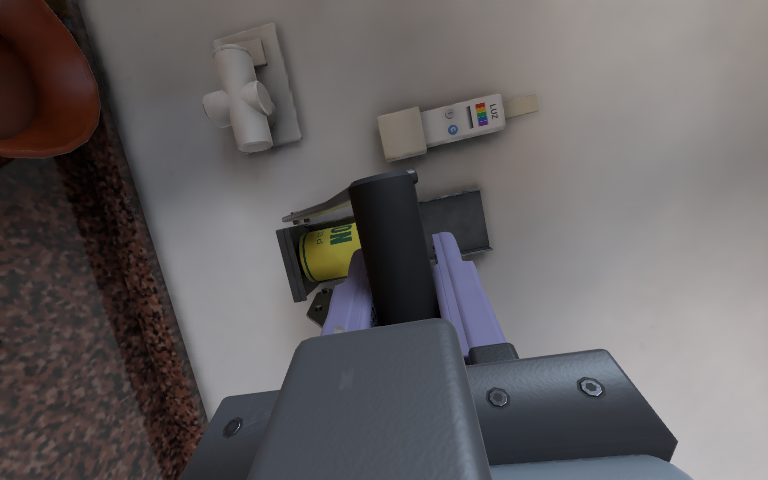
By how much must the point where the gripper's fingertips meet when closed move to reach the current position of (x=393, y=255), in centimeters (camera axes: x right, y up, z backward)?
(-0.9, 0.6, 5.2)

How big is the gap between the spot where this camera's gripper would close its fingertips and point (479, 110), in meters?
0.29

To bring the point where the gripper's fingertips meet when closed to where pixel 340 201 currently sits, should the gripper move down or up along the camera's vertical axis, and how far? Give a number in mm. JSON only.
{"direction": "up", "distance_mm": 31}

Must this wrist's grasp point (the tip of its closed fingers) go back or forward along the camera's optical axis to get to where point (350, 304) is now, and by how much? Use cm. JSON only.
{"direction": "back", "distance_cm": 4.3}

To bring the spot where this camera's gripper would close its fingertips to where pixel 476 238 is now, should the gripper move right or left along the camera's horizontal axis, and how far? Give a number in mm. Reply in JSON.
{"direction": "right", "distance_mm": 118}

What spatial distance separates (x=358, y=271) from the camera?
13.4cm

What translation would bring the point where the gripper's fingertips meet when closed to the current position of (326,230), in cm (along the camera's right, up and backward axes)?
(-8.6, 2.4, -22.0)

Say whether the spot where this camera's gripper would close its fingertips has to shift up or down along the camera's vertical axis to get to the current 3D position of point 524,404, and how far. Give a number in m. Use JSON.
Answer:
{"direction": "down", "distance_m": 0.021}

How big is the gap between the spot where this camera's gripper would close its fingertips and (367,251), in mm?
51

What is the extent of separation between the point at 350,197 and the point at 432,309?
53 millimetres

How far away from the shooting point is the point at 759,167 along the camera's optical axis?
1.221 feet

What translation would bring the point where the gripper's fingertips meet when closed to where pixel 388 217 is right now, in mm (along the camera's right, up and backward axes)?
(-10, 20, 54)

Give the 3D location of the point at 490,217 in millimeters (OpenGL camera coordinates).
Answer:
(149, 31, -410)

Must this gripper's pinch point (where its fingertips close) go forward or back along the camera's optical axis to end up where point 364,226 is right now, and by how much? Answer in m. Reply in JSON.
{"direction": "back", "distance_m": 0.050}

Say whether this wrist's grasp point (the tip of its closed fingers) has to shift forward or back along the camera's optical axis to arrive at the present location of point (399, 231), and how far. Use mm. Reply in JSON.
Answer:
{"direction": "back", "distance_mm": 53}

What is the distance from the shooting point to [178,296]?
470 millimetres

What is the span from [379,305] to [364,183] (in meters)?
0.05

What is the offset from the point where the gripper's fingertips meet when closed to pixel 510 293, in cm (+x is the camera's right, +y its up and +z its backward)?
(17.0, -6.5, -26.4)

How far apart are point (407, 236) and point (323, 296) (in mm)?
303

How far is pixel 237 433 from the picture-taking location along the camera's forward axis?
0.222ft
